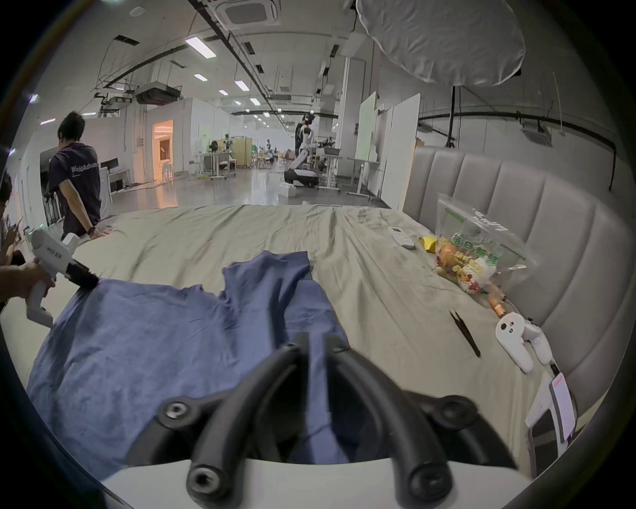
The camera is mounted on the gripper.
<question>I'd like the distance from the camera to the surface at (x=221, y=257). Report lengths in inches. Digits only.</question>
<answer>15.6</answer>
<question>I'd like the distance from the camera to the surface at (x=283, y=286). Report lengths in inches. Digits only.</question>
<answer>12.3</answer>
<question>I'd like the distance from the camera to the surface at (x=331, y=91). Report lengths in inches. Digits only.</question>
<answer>194.9</answer>
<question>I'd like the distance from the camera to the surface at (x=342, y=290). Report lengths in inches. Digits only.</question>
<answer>13.4</answer>
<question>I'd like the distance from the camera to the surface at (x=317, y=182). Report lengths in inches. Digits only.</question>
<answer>144.5</answer>
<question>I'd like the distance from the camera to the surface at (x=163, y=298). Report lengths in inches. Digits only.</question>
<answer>10.0</answer>
